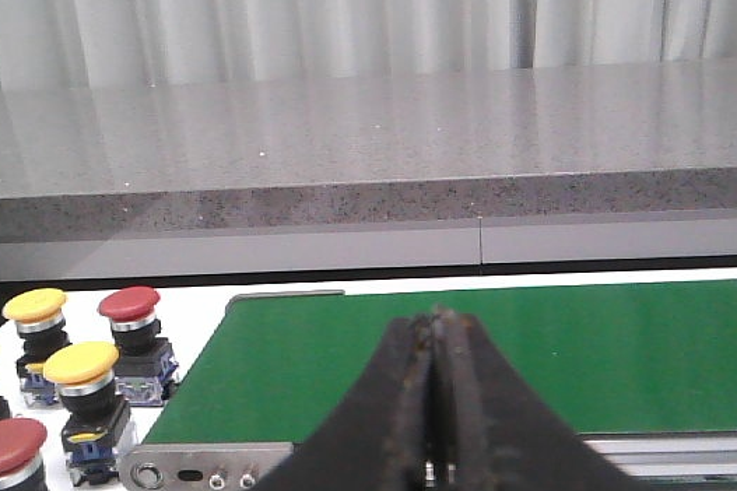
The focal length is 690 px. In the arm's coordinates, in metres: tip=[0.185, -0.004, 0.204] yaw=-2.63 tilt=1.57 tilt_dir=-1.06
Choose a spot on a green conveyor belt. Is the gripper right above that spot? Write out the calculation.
Green conveyor belt: pixel (609, 347)
Spot straight below the gripper: below the image
Gap right in the image ≈ 0.102 m
Gap up in the image ≈ 0.229 m
Image right, in the arm's axes = (cos(yaw), sin(yaw)) = (cos(-2.63), sin(-2.63)) = (-0.872, -0.490)
Image up, in the arm's axes = (-sin(yaw), cos(yaw)) = (0.490, -0.872)
Move = gap right × image right + gap up × image up = 0.102 × (-0.872, -0.490) + 0.229 × (0.490, -0.872) = (0.023, -0.250) m
New position = tip + move = (0.185, -0.004) + (0.023, -0.250) = (0.208, -0.254) m
Distance to move = √(0.023² + (-0.250)²) = 0.251 m
Lined up (within 0.02 m)? 0.251 ≥ 0.02, so no
